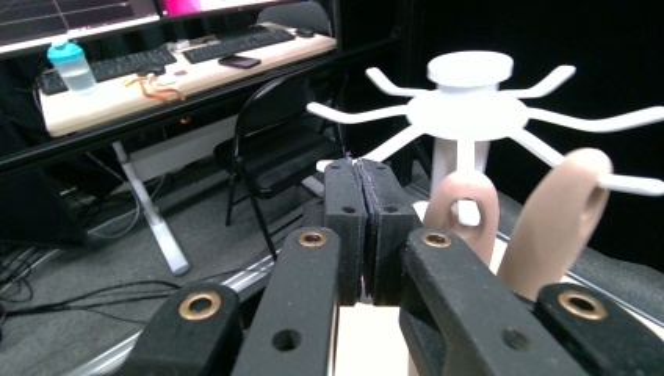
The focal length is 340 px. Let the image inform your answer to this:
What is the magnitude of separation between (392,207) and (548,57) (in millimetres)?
1210

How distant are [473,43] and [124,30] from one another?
127.4 centimetres

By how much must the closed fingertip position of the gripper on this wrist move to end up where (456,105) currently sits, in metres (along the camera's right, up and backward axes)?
(0.032, 0.030, -0.003)

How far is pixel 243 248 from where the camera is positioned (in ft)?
5.047

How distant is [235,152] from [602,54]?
1.096 metres

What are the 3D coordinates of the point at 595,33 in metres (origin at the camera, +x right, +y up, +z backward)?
(0.714, 0.419, -0.912)

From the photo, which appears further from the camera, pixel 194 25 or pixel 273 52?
pixel 194 25

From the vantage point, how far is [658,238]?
3.290ft

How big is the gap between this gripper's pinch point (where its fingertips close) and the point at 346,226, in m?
0.029

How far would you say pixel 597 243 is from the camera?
1.139m

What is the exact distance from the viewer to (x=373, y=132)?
1579 millimetres

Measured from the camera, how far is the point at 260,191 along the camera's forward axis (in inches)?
46.60

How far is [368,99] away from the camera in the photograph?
57.65 inches

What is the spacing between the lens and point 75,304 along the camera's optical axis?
53.42 inches

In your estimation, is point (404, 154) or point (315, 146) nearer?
point (315, 146)

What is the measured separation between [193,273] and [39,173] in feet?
2.152

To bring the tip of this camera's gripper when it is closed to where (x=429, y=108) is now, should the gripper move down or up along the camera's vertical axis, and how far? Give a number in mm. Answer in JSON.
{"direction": "up", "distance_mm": 30}

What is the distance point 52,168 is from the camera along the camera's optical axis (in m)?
1.692

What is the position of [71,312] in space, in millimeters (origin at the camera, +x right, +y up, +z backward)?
(-1027, -489, -1328)

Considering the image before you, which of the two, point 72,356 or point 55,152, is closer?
point 55,152

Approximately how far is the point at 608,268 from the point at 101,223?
2.187m

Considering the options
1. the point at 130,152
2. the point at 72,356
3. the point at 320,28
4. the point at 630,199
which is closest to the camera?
the point at 630,199

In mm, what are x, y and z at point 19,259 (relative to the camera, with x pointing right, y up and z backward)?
(-1431, -325, -1548)

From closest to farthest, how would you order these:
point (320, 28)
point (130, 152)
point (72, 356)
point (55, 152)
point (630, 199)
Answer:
point (55, 152)
point (630, 199)
point (72, 356)
point (130, 152)
point (320, 28)

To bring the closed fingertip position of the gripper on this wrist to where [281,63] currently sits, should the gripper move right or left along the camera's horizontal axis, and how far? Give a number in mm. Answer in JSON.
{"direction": "left", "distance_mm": 193}

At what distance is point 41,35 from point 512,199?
178.4 centimetres

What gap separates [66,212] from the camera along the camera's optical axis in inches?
51.27
